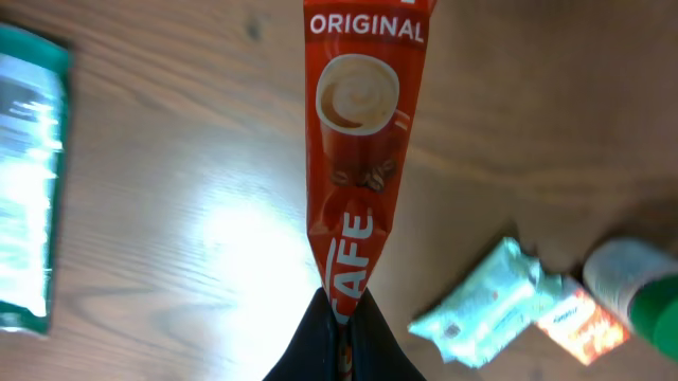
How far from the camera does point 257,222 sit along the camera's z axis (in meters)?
0.326

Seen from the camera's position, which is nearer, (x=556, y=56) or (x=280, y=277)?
(x=556, y=56)

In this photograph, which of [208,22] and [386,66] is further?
[208,22]

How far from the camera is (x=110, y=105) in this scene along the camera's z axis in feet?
0.975

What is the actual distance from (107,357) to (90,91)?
287 mm

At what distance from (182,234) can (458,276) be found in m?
0.273

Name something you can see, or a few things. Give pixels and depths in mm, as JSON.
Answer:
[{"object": "round white bottle", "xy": [636, 280], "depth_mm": 276}, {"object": "small orange packet", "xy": [577, 324], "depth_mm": 320}]

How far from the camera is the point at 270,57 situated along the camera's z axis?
283 millimetres

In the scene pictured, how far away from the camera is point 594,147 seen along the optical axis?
0.981 ft

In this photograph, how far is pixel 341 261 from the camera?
7.4 cm

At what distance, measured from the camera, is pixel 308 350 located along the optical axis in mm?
65

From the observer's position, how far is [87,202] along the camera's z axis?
324mm

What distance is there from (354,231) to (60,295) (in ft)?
1.373

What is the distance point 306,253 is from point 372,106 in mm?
280

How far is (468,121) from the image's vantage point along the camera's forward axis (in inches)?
11.60

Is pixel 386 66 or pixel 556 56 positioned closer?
pixel 386 66

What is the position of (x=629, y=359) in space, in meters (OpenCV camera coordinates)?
(0.314, 0.182, 0.364)

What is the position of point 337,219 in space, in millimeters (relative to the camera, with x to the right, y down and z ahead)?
(0, 7, 74)
